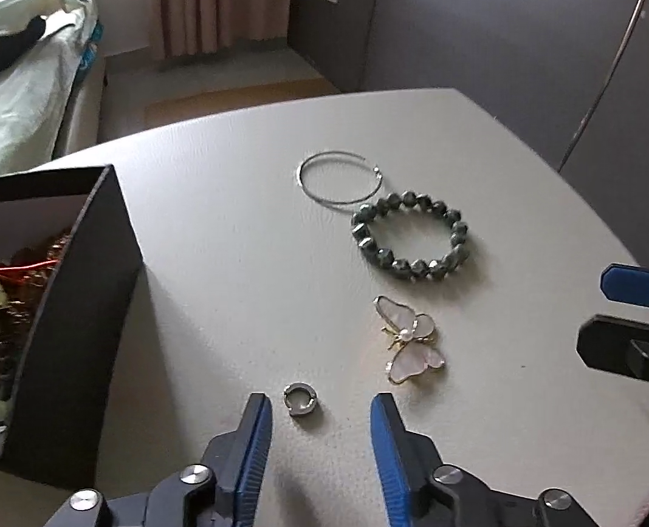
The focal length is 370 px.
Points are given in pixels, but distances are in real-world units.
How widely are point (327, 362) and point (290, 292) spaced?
3.8cm

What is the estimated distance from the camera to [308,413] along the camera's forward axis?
0.133 meters

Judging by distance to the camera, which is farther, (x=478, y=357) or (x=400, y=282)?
(x=400, y=282)

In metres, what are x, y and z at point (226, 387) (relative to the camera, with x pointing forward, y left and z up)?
(0.137, 0.038, -0.048)

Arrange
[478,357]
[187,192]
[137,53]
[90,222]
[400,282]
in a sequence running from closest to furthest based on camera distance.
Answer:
[90,222] → [478,357] → [400,282] → [187,192] → [137,53]

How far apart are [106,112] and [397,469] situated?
1.428 m

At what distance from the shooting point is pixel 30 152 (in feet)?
1.044

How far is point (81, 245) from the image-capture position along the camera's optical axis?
0.349ft

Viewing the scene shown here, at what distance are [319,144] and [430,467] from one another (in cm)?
21.3

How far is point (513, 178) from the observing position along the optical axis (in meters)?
0.250

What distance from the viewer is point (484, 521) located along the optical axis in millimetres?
56

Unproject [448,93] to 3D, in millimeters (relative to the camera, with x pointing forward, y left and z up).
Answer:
(329, -120, 170)

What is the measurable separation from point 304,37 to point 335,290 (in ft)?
5.109

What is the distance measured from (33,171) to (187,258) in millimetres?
87

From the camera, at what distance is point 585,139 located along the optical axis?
19.93 inches

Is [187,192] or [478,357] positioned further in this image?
[187,192]

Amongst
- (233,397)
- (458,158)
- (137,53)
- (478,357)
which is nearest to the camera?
(233,397)

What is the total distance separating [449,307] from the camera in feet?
0.565

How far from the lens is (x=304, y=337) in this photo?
0.508ft

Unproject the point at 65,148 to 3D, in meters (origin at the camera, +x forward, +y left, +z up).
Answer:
(0.518, 0.444, 0.215)

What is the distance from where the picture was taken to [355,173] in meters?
0.230

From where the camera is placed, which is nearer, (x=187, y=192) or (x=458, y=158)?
(x=187, y=192)

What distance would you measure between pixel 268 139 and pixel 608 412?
26.3cm
